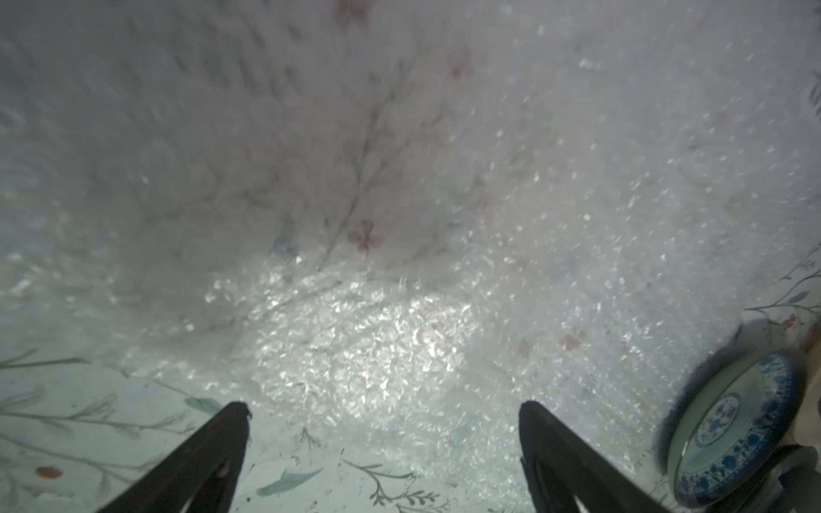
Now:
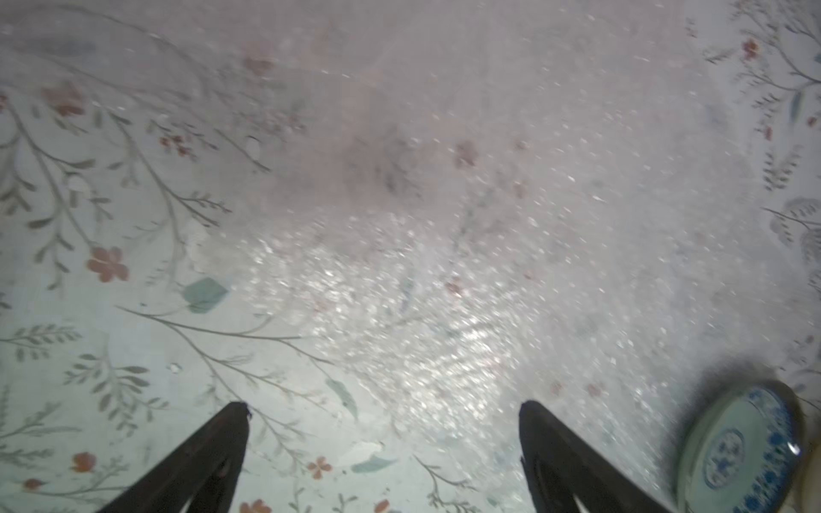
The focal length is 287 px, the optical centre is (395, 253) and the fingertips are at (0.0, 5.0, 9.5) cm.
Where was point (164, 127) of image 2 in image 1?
out of view
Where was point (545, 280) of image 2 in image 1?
[502, 214]
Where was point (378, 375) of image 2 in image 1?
[270, 386]
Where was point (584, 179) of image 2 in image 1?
[564, 30]
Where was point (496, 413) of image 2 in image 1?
[447, 397]
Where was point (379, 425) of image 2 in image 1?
[286, 437]
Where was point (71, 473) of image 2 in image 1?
out of view
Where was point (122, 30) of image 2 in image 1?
out of view
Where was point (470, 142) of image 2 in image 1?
out of view
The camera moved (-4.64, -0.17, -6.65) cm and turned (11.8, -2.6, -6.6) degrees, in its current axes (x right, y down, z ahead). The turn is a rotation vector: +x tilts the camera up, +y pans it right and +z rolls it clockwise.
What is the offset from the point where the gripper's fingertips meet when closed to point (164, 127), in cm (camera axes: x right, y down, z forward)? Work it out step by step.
Same point in image 1: out of view, so can't triangulate
Estimated depth ≈ 14.1 cm
Right of the camera ≈ -11.3 cm
Down from the camera ≈ -5.8 cm
From the fingertips = (right, down, depth) − fingertips = (-11.3, -5.8, 14.1) − (0.0, 5.0, 9.5) = (-11.3, -10.8, 4.6) cm
Between the fingers? no
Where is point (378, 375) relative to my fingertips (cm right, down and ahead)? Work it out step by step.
Same point in image 1: (270, 386)
Lens distortion: small
Without the rotation = (270, 386) rotated by (-11.8, 2.6, 6.6) degrees = (252, 445)
Parallax in x = 252 − 378 = -126 px
Pixels from centre = 252 − 395 = -143 px
Depth = (focal length × move right − pixels from centre × move ahead) / parallax = (287 × (-4.64) − (-143) × (-6.65)) / (-126) = (-1331.68 − 950.95) / (-126) = -2282.63 / (-126) = 18.1 cm
Right of the camera ≈ -1.0 cm
Down from the camera ≈ 7.2 cm
From the fingertips = (right, down, depth) − fingertips = (-1.0, 7.2, 18.1) − (0.0, 5.0, 9.5) = (-1.0, 2.2, 8.6) cm
Between the fingers? no
